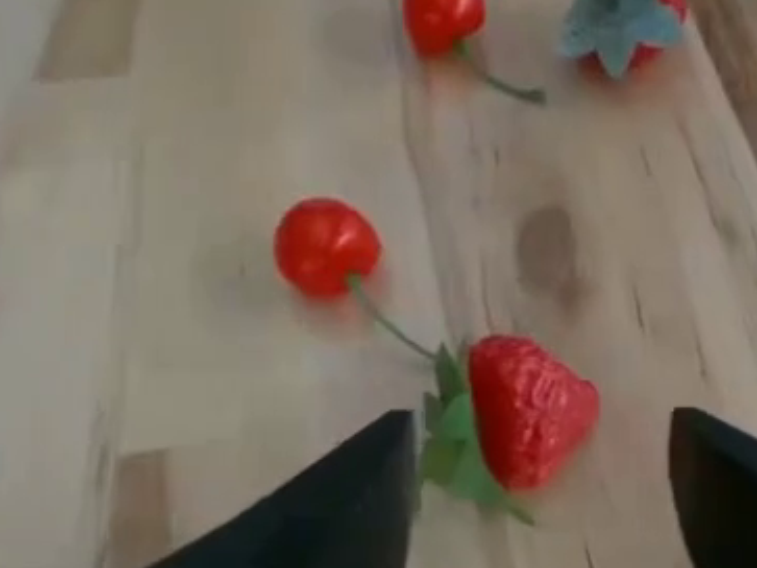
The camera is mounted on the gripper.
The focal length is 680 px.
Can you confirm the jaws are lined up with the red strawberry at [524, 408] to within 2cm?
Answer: yes
